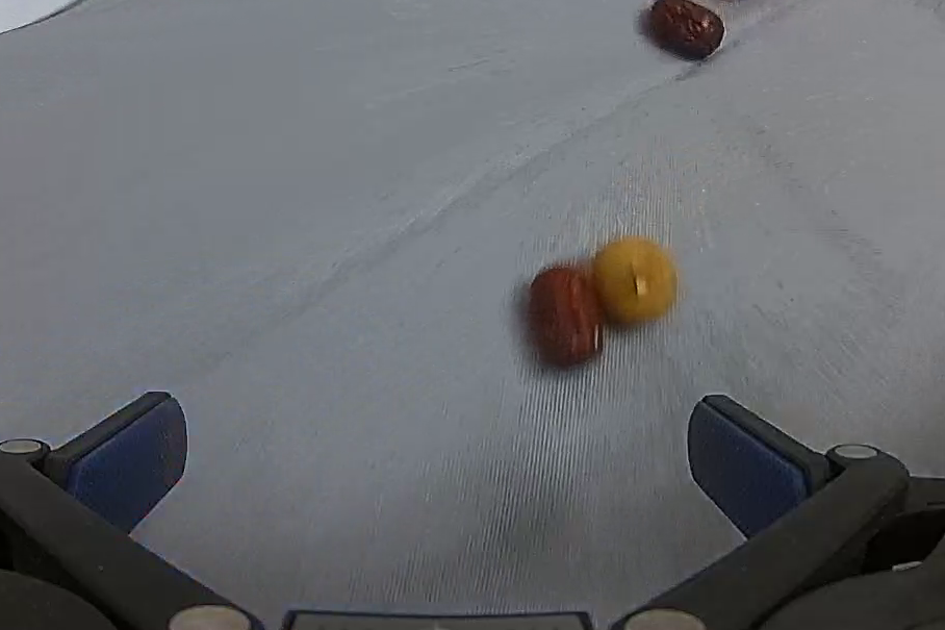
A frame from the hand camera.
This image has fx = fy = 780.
Does the small yellow fruit located at (635, 277) measure wider than 1 cm? Yes or no?
Answer: yes
Identify the direction, left or right, in which the small yellow fruit located at (635, 277) must move to be horizontally centred in the picture.
Answer: left
